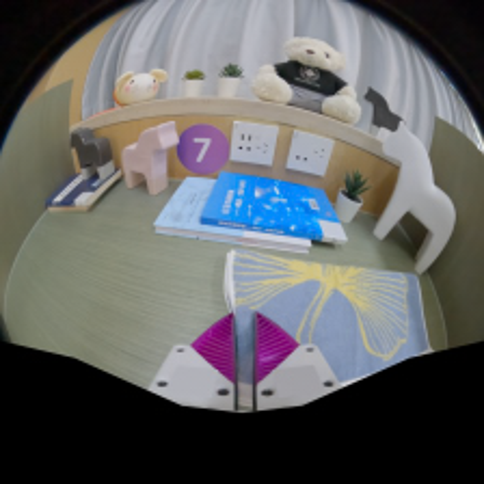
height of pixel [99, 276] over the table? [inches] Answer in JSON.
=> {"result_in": 0.0}
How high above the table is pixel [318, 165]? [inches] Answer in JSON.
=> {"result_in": 3.5}
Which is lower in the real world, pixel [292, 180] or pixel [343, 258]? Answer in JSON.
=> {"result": "pixel [343, 258]"}
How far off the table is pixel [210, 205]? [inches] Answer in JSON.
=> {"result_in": 1.1}
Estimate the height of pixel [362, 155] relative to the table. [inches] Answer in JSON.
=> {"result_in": 5.5}
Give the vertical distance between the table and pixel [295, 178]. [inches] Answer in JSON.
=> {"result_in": 1.7}
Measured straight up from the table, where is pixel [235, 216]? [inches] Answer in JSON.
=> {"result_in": 1.1}
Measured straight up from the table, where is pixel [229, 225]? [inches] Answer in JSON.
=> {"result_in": 0.9}
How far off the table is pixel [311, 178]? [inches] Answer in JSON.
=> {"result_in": 2.0}
